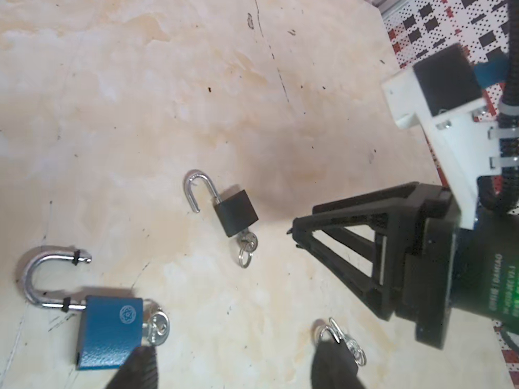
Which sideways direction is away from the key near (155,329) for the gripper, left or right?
right
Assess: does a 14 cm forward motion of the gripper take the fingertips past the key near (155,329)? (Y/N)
Y
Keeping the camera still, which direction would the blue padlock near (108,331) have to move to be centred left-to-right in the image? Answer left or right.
right
